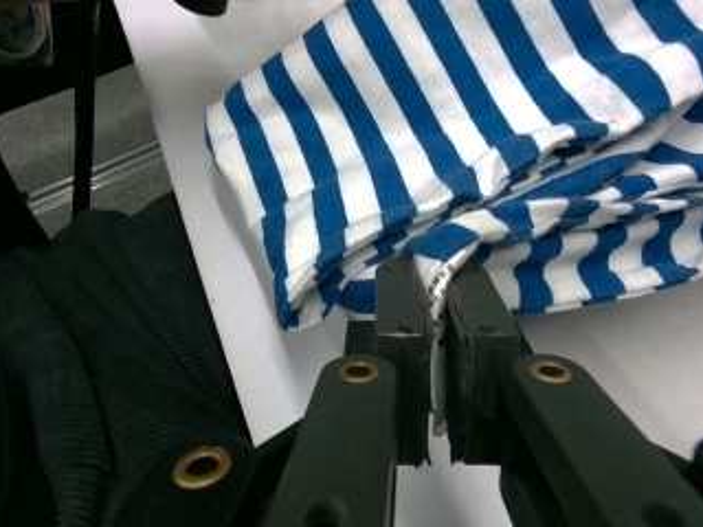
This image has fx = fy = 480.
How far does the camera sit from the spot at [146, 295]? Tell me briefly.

The depth at the spot at [146, 295] is 287 millimetres.

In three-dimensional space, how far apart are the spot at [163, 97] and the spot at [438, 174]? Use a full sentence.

distance from the spot at [163, 97] to the spot at [438, 174] is roughly 194 millimetres

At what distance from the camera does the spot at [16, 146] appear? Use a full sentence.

In this image, the depth of the spot at [16, 146] is roughly 1462 millimetres.

